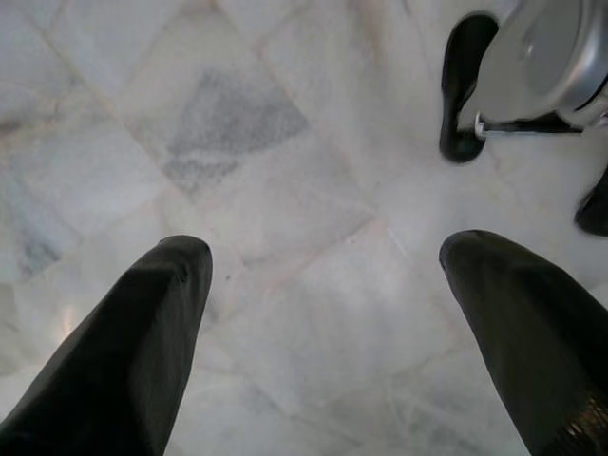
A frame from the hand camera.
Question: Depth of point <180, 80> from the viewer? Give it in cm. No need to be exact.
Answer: 59

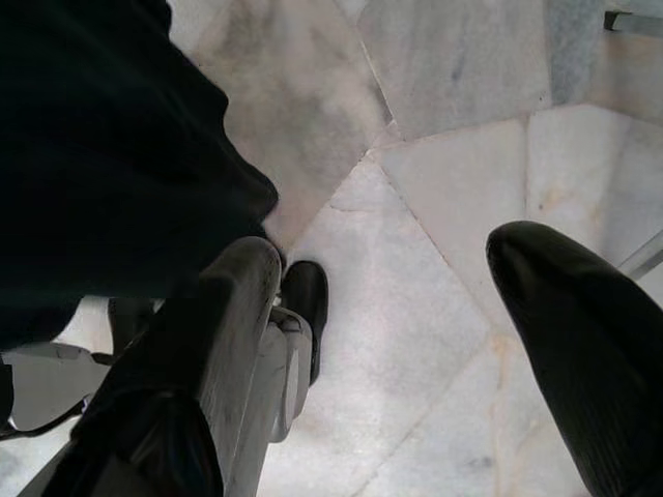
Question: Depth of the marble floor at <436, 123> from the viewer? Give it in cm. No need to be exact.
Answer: 63

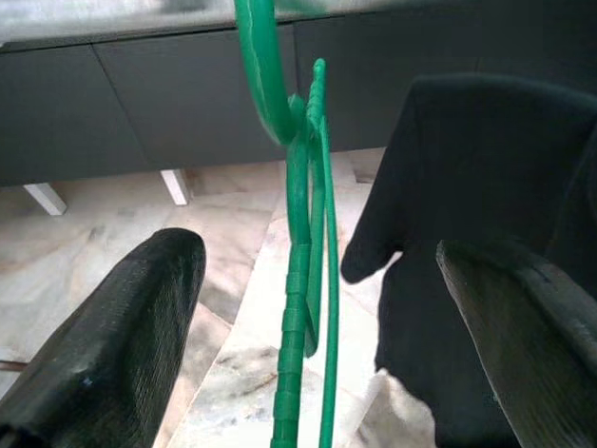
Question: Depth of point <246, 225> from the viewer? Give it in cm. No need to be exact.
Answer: 114

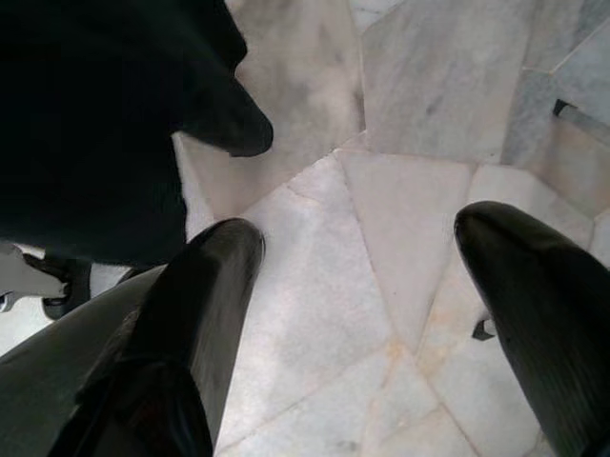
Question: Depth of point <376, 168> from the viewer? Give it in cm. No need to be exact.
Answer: 65

